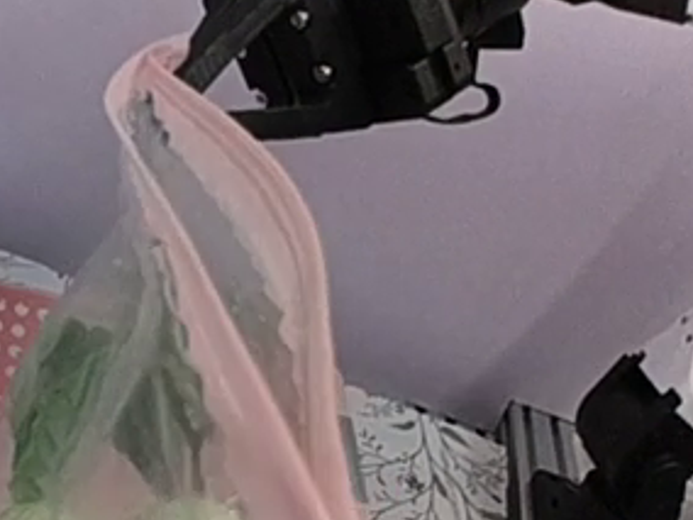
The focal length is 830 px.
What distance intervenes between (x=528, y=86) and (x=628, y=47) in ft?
0.300

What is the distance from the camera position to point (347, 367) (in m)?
0.768

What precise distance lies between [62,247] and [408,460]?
0.383 metres

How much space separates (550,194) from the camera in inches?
27.52

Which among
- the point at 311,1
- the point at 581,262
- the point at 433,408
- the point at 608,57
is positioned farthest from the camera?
the point at 433,408

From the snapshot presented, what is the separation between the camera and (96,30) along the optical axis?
69.2cm

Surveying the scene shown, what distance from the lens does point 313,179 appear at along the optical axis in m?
0.714

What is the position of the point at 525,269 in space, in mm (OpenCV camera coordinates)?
(158, 6, 724)

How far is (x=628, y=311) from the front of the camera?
728 mm

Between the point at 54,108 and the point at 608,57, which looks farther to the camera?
the point at 54,108

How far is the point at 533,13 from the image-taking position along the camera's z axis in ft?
2.140

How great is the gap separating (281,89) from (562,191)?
445 millimetres

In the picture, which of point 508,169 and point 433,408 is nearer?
point 508,169

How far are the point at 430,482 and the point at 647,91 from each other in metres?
0.364

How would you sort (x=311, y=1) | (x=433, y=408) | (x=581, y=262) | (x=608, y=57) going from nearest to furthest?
(x=311, y=1)
(x=608, y=57)
(x=581, y=262)
(x=433, y=408)

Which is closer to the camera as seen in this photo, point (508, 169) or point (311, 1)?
point (311, 1)

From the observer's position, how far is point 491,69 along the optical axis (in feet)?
2.201

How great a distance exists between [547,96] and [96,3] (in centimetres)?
39.0

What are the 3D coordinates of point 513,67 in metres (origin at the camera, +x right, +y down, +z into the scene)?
(0.139, -0.159, 0.668)

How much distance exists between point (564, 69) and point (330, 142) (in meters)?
0.206

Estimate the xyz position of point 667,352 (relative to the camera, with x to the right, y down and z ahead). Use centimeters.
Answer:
(20.5, 5.3, 50.3)

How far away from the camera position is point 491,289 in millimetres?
733

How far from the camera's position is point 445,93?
29.2 centimetres
